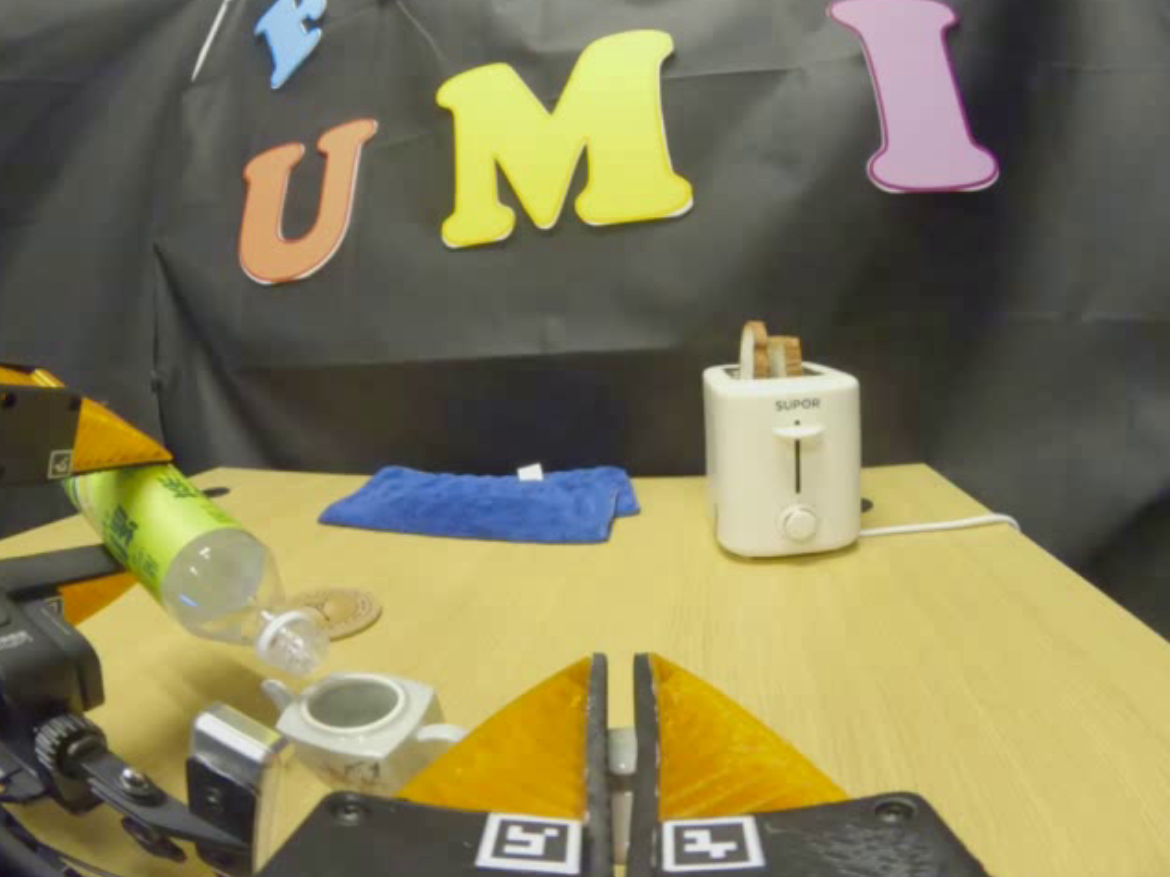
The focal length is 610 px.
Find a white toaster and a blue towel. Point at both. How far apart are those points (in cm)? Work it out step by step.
White toaster: pixel (783, 419), depth ≈ 46.2 cm
Blue towel: pixel (562, 507), depth ≈ 65.7 cm
Gap in the image plane ≈ 21.4 cm
Depth gap = 65.7 − 46.2 = 19.5 cm
Total distance = √(gap in the image plane² + depth gap²) = √(21.4² + 19.5²) = 29.0 cm
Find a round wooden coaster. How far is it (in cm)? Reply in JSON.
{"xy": [351, 608], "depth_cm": 43.0}
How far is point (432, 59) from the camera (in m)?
0.786
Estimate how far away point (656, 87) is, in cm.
66.7
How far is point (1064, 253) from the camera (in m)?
0.542
